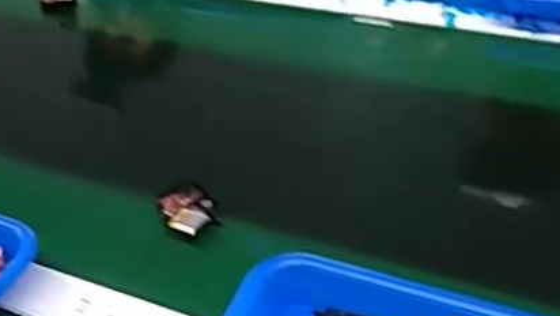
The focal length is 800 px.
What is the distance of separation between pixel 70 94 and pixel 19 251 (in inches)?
51.40

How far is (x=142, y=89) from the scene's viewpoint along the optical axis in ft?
5.643

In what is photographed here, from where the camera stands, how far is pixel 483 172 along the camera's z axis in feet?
3.877

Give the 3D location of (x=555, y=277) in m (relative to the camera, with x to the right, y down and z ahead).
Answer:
(0.365, 0.161, 1.128)

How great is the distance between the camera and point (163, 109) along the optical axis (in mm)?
1767

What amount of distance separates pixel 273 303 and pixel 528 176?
81.2 centimetres

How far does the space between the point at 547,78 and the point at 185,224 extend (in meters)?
0.660

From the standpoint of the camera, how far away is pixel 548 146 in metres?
1.163

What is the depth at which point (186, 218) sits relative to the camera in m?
0.536

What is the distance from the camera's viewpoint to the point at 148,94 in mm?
1738

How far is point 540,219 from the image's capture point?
3.688 feet

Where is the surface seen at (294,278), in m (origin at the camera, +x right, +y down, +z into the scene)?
(0.007, 0.068, 0.453)

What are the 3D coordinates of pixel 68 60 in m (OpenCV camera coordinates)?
(-0.456, -0.209, 1.685)

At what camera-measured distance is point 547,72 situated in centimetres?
103.8

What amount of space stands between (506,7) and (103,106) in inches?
46.76

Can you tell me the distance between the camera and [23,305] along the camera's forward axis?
0.474m
